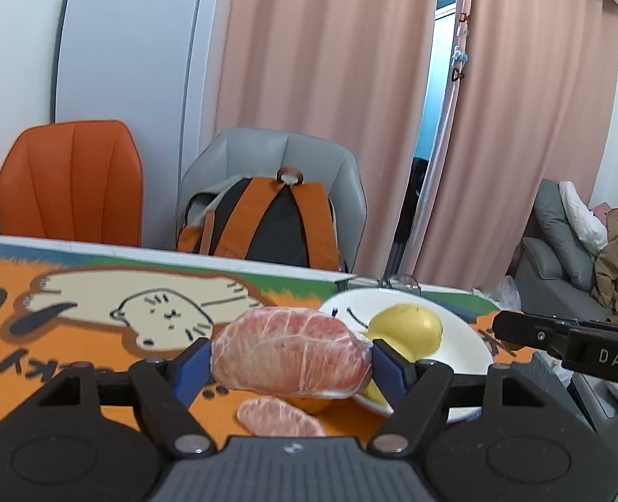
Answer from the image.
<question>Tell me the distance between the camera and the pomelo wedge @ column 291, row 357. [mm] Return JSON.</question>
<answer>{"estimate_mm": 127}</answer>
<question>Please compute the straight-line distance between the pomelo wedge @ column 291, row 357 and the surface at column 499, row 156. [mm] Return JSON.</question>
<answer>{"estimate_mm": 1827}</answer>
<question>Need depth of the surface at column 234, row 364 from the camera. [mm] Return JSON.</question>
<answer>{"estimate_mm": 128}</answer>
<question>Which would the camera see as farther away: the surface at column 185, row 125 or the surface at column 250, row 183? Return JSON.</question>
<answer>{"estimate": "surface at column 185, row 125"}</answer>
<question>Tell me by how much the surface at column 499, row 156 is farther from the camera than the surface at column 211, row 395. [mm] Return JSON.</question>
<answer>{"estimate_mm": 1267}</answer>
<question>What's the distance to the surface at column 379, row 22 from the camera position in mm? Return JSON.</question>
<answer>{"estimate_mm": 1247}</answer>
